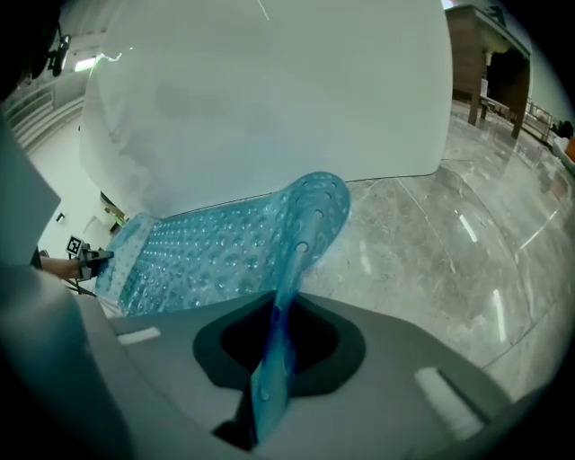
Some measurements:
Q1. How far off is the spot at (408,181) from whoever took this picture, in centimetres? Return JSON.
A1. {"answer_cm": 22.3}

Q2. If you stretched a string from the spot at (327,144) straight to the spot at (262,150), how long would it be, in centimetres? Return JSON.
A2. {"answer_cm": 13.3}

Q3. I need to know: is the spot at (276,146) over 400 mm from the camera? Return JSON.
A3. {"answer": false}

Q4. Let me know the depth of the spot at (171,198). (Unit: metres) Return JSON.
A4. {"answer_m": 0.413}

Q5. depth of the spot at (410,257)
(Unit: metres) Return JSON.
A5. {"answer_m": 0.158}

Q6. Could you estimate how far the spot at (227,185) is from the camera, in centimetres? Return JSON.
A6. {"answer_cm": 34.6}

